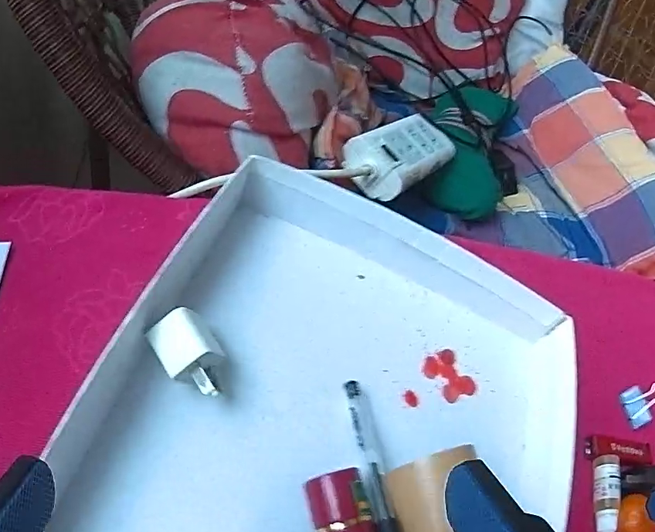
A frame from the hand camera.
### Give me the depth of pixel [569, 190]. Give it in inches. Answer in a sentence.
The range from the camera to pixel [569, 190] is 21.0 in.

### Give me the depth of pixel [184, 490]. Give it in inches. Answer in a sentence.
The range from the camera to pixel [184, 490] is 7.9 in.

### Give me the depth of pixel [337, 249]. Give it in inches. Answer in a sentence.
The range from the camera to pixel [337, 249] is 12.9 in.

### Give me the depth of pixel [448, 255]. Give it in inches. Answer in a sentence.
The range from the camera to pixel [448, 255] is 12.3 in.

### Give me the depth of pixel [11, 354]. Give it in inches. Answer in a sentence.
The range from the camera to pixel [11, 354] is 8.3 in.

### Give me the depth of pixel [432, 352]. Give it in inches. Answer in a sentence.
The range from the camera to pixel [432, 352] is 11.8 in.

